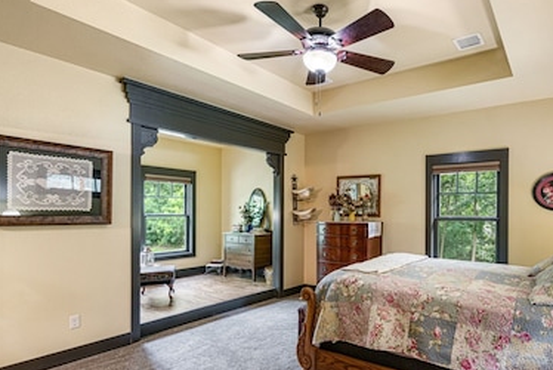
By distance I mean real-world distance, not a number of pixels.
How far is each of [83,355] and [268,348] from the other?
63.5 inches

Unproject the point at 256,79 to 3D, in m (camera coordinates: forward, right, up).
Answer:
(3.95, -0.15, 1.11)

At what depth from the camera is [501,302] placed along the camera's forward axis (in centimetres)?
173

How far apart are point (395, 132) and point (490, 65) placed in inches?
66.9

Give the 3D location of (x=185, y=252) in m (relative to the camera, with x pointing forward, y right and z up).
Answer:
(7.25, -1.66, -1.35)

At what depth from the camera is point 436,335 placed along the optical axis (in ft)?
5.98

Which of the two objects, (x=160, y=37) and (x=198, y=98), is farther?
(x=198, y=98)

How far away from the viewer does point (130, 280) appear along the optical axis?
12.4 feet

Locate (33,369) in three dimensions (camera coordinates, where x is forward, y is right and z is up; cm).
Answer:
(318, -190, -151)

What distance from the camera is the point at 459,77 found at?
131 inches

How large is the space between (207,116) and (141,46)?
140cm

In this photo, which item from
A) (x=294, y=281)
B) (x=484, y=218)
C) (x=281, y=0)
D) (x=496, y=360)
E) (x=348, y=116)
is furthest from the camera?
(x=294, y=281)

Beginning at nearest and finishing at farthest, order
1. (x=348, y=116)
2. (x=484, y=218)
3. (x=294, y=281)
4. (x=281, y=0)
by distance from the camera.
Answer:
(x=281, y=0) → (x=484, y=218) → (x=348, y=116) → (x=294, y=281)

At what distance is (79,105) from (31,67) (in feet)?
1.31

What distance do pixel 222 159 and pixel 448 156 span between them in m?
4.87

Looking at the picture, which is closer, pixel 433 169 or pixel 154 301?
pixel 433 169

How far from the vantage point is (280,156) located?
5.46m

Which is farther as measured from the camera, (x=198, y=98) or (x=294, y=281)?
(x=294, y=281)

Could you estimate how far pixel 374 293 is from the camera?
219 centimetres

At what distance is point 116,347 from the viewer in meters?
3.61

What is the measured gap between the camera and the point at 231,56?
12.2ft

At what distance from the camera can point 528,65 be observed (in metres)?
2.77

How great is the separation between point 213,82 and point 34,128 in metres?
1.49
